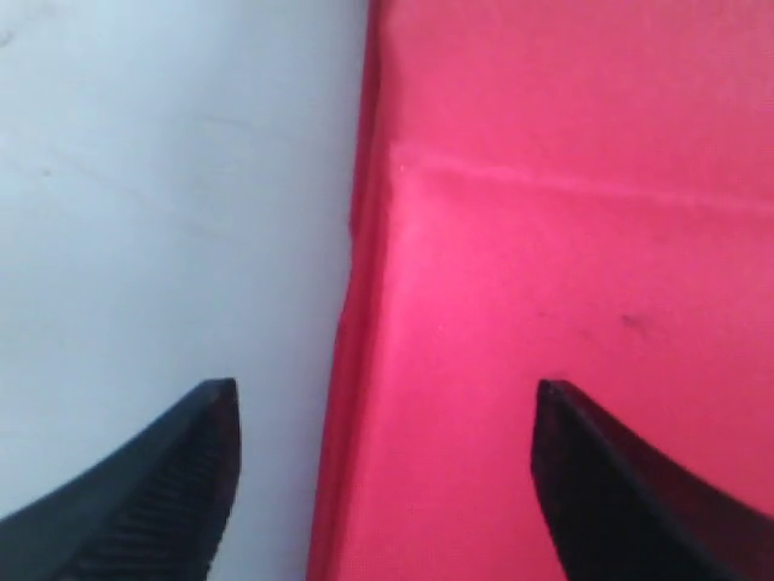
<question>What left-right shift would put the TCP in line with the red cloth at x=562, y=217?
A. right: 51 millimeters
B. left: 51 millimeters</question>
<answer>A. right: 51 millimeters</answer>
<question>How far up or down in the gripper frame must the TCP shift to be aligned with the red cloth?
A. up: 22 millimeters
B. down: 22 millimeters</question>
<answer>A. up: 22 millimeters</answer>
